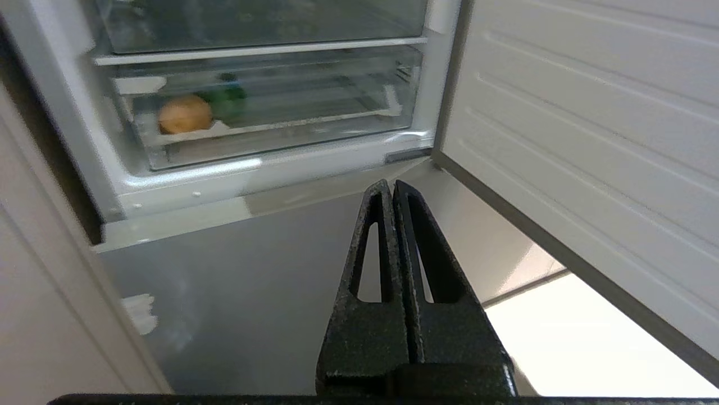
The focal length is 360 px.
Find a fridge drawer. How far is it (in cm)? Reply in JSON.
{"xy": [150, 26], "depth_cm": 39.9}
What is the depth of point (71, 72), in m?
0.371
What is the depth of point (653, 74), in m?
0.312
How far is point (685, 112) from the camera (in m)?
0.299
